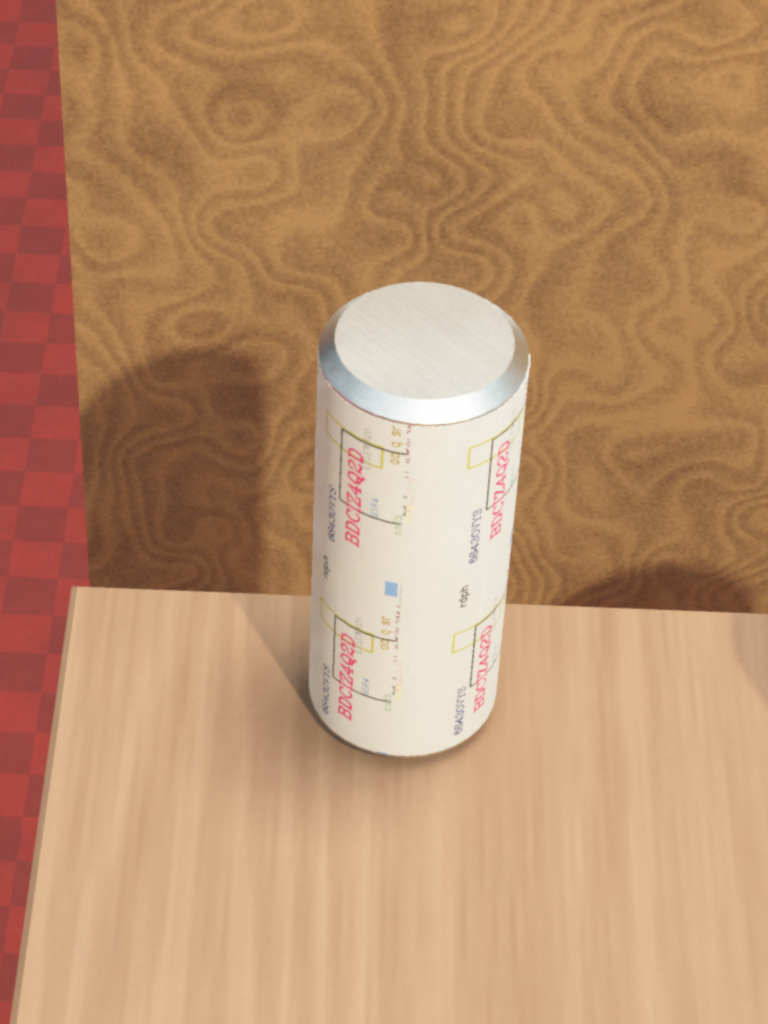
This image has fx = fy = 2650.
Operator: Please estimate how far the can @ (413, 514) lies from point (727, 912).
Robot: Looks like 0.140 m.
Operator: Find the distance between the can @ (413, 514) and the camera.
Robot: It's about 0.668 m away.
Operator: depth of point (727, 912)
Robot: Approximately 0.706 m.
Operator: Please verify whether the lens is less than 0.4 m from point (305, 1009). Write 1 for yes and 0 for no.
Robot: 0
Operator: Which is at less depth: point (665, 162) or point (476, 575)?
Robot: Point (476, 575) is closer.
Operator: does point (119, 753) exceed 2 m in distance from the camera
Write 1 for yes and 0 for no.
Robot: 0
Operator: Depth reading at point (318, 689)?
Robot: I'd estimate 0.737 m.
